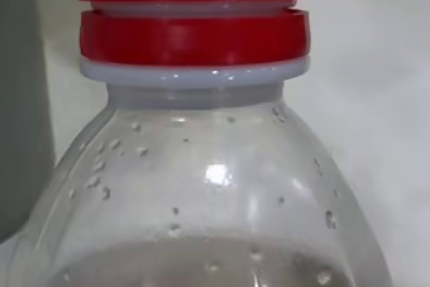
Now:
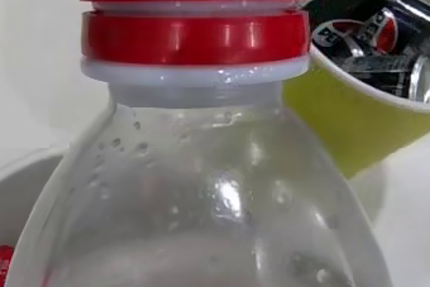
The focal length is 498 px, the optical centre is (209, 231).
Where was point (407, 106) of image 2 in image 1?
out of view
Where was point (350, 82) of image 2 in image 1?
out of view
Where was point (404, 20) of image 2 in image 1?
out of view
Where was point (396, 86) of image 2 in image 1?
out of view
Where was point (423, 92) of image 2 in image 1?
out of view
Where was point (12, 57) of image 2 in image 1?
out of view
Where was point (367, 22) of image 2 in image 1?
out of view
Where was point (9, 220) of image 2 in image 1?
out of view
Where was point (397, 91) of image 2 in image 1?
out of view
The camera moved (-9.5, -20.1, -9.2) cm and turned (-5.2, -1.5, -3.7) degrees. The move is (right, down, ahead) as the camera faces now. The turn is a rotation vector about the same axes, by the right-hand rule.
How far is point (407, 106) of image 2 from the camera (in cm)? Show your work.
Match in image 1: out of view, so can't triangulate
Estimated depth: about 30.8 cm
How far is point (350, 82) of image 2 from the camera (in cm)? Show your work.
Match in image 1: out of view, so can't triangulate
Estimated depth: about 30.7 cm
